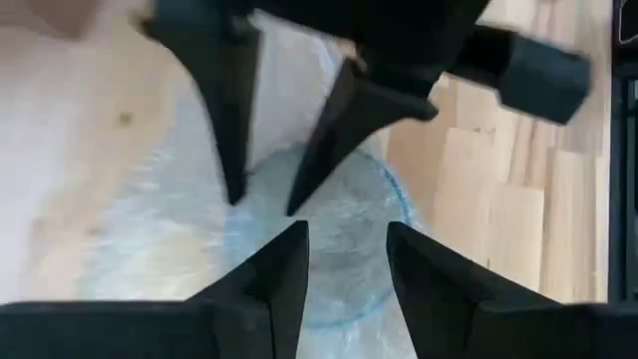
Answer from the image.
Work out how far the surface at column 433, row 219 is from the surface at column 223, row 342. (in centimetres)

24.0 cm.

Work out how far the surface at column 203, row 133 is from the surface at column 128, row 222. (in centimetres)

9.0 cm.

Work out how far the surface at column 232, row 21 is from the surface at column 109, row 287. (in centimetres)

23.2 cm.

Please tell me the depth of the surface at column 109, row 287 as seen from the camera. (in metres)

0.239 m.

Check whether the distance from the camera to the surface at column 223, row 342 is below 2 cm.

No.

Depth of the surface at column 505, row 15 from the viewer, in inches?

11.3 in.

